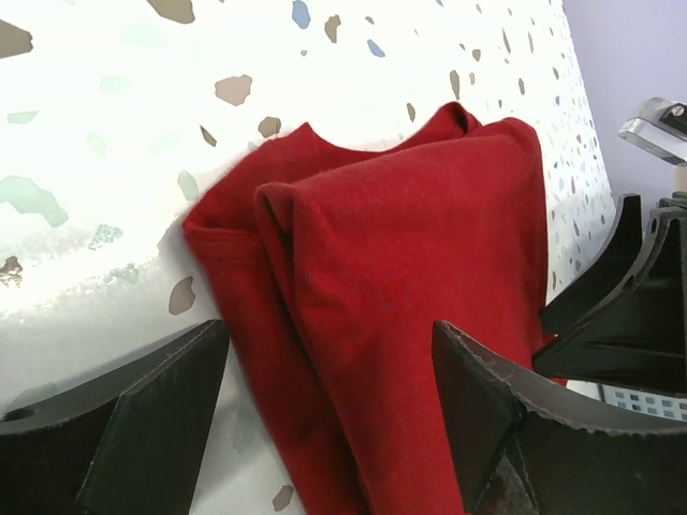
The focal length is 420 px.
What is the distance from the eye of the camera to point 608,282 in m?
0.306

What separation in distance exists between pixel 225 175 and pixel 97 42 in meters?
0.058

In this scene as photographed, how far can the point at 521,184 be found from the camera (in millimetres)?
286

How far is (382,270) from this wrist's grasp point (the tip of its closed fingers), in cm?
3.8

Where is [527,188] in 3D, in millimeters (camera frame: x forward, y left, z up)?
(296, -126, 52)

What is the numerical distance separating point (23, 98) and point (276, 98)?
0.311 feet

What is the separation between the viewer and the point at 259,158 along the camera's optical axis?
168 millimetres

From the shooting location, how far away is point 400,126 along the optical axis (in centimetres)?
25.3

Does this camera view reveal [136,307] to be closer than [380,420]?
Yes

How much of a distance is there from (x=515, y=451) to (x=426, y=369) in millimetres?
103

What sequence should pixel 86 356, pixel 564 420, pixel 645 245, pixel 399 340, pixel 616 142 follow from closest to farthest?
pixel 564 420 → pixel 86 356 → pixel 399 340 → pixel 645 245 → pixel 616 142

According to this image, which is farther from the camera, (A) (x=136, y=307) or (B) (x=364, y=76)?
(B) (x=364, y=76)

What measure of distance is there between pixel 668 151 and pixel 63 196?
0.292 m

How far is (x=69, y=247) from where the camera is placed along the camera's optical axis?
123 millimetres

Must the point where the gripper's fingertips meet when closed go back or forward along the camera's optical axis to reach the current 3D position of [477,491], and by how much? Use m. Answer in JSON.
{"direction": "back", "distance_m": 0.049}

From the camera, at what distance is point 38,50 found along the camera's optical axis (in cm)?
12.4

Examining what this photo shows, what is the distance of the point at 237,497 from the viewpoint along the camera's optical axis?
0.488 ft

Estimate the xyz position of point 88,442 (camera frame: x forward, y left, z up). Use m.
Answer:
(0.069, 0.044, -0.030)

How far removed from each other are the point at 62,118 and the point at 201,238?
0.177ft

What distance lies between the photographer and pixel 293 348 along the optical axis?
157 mm

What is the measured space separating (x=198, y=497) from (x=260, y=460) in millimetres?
25

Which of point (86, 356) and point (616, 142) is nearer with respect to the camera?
point (86, 356)

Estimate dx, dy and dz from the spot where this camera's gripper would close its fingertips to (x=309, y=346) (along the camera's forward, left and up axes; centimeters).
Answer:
(0.4, 0.7, -0.7)

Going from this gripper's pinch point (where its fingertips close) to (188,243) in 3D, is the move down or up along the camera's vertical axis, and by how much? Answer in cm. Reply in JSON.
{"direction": "up", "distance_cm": 3.0}

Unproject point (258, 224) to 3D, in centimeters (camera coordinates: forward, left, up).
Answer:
(14.3, 3.1, 1.2)

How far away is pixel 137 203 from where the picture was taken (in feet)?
0.455

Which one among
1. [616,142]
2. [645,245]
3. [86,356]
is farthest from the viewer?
[616,142]
